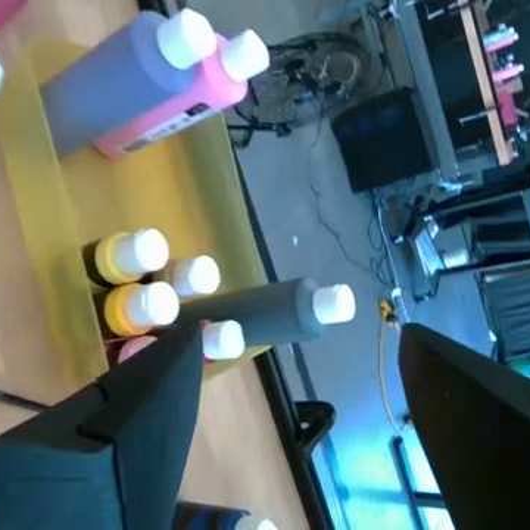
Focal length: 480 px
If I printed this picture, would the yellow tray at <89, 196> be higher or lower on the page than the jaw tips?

Higher.

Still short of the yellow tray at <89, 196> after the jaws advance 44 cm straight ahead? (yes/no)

No.

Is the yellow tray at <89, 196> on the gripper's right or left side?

Left.

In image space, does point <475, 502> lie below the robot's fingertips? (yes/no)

Yes.

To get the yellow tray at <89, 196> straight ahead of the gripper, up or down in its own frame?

Down.

